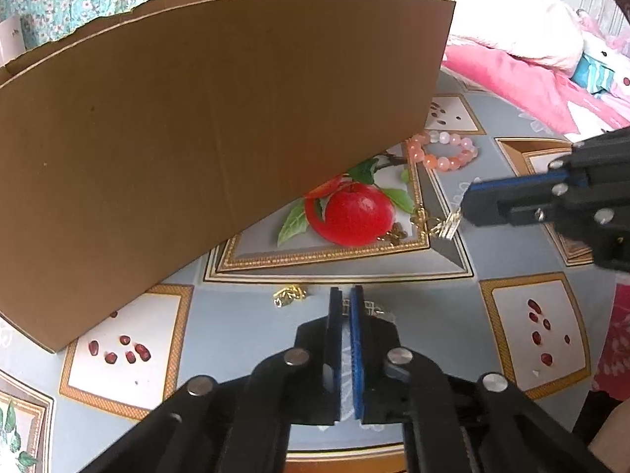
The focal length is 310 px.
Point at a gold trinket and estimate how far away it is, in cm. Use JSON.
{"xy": [289, 295], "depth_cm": 12.7}
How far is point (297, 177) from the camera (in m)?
0.156
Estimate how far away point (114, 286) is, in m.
0.102
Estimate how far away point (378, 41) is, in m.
0.130
